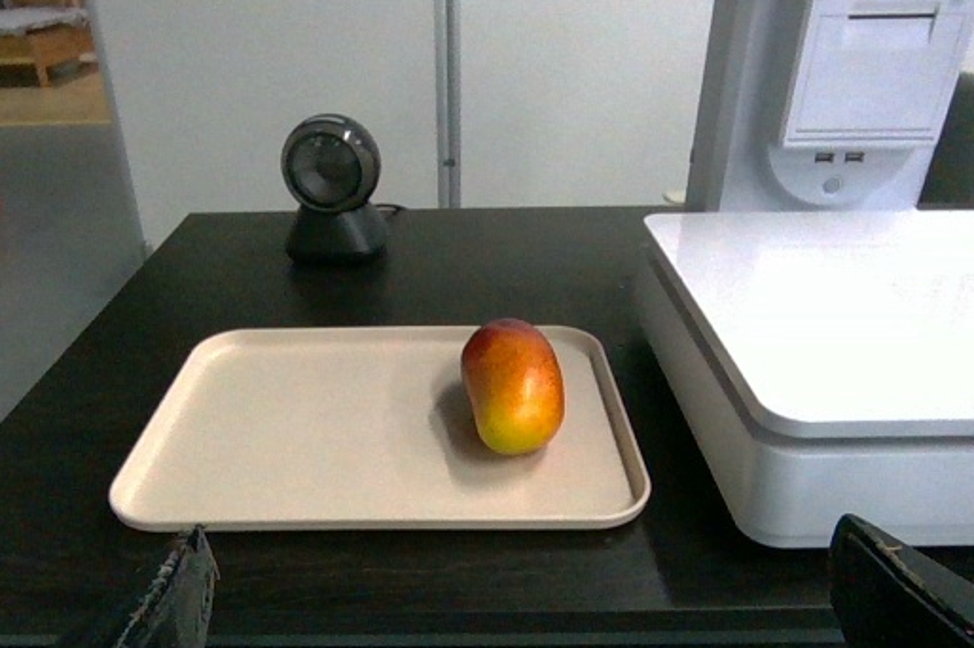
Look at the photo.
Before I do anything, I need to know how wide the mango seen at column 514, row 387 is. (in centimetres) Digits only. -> 5.8
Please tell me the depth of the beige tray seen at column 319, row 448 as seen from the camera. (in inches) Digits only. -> 18.8
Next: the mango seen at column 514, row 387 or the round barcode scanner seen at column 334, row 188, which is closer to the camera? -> mango
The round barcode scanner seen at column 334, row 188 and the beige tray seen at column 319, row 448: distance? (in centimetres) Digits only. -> 32.8
